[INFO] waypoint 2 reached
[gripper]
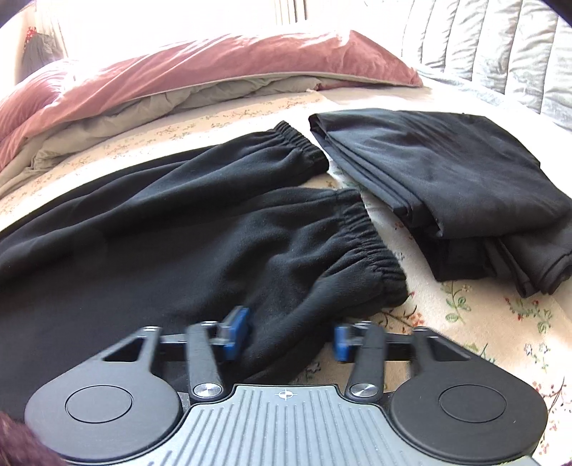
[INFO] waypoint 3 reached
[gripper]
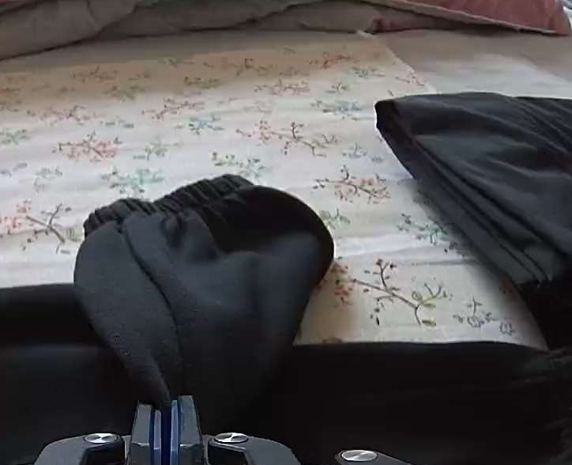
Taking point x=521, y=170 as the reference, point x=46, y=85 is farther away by 0.24 m.
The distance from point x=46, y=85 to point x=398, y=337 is 0.50 m.
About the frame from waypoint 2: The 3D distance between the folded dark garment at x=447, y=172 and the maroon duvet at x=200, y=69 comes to 0.59 m.
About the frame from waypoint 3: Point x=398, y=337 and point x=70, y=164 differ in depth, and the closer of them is point x=398, y=337.
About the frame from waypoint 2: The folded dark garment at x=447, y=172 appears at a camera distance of 0.19 m.
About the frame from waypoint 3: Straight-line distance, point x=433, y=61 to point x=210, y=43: 0.28 m.
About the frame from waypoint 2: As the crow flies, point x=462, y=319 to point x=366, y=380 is 0.13 m.
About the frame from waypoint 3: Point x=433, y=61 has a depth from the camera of 0.69 m.
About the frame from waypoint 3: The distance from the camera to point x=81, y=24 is 0.70 m.
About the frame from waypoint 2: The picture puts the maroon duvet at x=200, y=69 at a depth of 0.51 m.
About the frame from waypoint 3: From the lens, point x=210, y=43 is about 0.73 m away.
